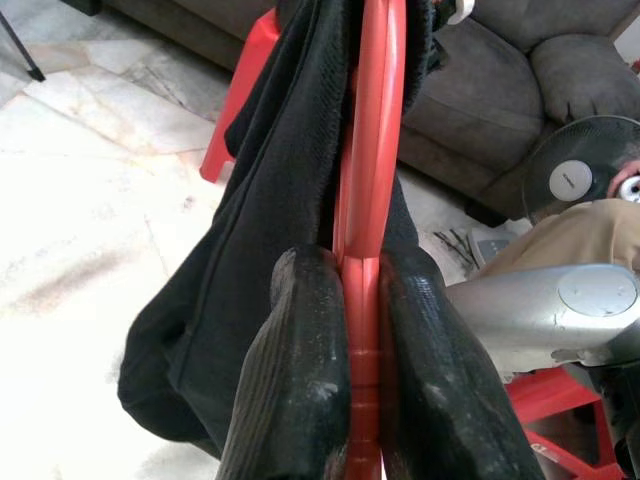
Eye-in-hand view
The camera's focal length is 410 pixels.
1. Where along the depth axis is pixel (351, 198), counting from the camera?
0.080 meters
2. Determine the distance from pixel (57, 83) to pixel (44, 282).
0.610 meters
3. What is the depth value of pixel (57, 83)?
1.095 meters
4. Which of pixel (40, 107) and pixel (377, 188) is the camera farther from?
pixel (40, 107)
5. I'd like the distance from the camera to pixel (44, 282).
0.795 meters
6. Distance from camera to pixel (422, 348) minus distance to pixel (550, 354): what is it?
-0.257 meters
